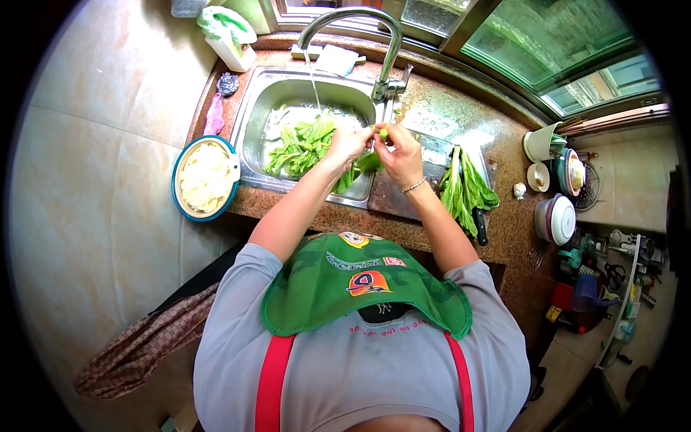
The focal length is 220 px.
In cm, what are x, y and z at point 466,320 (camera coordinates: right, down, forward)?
(14.5, 12.3, 22.1)

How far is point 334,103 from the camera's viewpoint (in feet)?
2.302

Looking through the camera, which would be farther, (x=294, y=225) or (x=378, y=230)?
(x=378, y=230)

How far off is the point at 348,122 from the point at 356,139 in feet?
1.338

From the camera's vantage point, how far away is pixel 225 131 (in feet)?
1.818

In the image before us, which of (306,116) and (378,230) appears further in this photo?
(306,116)

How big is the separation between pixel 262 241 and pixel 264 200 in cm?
26.9

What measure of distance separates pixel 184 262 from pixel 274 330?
0.619 metres

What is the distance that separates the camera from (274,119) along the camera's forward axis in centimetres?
70.6

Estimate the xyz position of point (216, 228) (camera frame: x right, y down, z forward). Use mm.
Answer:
(-564, 40, 833)

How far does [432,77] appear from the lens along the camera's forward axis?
1.793 ft

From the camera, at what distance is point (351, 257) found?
0.378 metres

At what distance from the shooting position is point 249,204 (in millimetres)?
574

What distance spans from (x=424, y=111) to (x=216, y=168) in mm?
603

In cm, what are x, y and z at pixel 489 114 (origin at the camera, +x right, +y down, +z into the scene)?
(48.1, -35.7, 57.2)

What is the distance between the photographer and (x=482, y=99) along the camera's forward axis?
0.557m

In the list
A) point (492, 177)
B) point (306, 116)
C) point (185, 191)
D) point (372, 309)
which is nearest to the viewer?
point (372, 309)

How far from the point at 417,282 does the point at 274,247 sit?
0.744 ft

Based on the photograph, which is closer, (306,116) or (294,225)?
(294,225)

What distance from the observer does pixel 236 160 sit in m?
0.479

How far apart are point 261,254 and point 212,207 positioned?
0.952 feet

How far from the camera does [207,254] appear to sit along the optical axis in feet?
2.460

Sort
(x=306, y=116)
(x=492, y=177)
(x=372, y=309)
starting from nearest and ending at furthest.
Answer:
(x=372, y=309) → (x=492, y=177) → (x=306, y=116)
